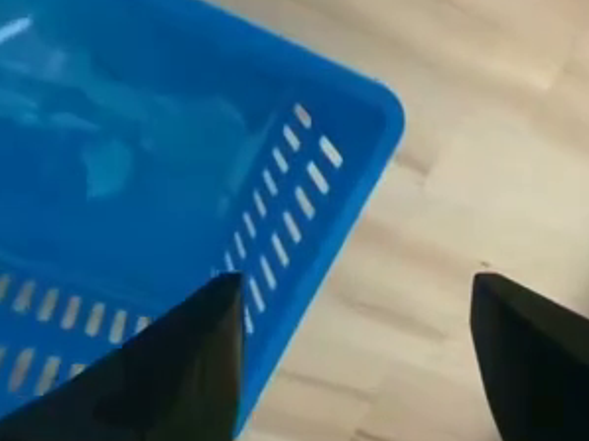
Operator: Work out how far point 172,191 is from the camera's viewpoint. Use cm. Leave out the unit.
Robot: 20.1
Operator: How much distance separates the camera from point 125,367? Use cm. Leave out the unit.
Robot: 7.1
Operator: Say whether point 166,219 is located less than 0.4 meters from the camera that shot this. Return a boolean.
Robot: True
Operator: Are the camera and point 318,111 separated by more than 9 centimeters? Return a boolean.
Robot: True
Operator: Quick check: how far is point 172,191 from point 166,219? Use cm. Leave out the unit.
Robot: 1.0
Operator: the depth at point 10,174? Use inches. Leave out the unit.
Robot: 7.6
